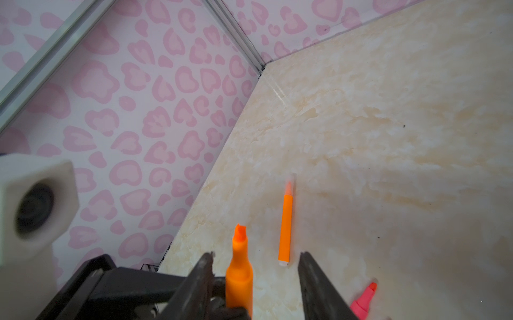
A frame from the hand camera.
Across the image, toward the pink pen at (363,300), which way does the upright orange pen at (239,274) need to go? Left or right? right
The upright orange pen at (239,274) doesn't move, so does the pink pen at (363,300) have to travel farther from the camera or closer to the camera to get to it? closer
